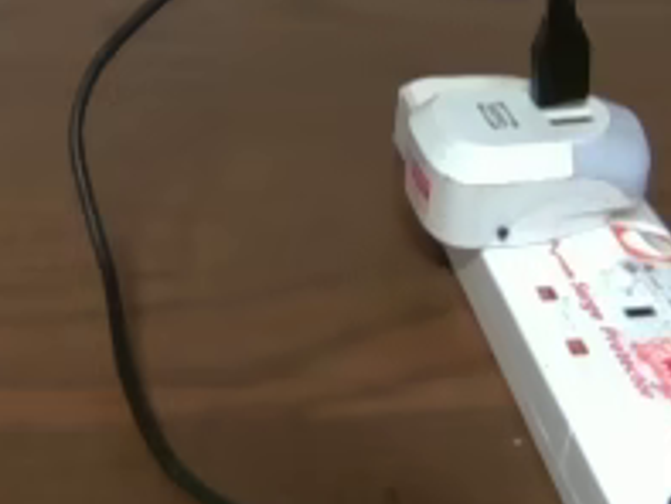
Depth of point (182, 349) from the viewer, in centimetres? Approximately 35.2 cm.
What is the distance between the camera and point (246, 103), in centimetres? It's about 47.1 cm away.
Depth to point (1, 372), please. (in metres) Somewhere near 0.338 m.
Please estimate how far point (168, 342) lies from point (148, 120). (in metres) That's roughly 0.136 m.
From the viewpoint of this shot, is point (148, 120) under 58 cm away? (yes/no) yes
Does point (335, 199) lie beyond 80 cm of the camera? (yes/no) no
